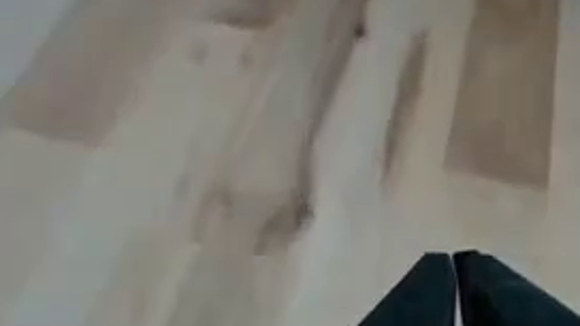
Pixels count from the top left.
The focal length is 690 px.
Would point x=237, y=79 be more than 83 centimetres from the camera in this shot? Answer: nope
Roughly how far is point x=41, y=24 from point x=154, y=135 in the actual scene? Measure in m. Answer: 0.094 metres
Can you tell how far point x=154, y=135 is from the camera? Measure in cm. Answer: 31.1 centimetres
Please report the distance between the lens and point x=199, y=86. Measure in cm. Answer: 33.0 centimetres
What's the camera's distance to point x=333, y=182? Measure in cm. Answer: 29.4 centimetres
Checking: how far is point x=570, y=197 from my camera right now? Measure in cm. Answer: 28.7 centimetres
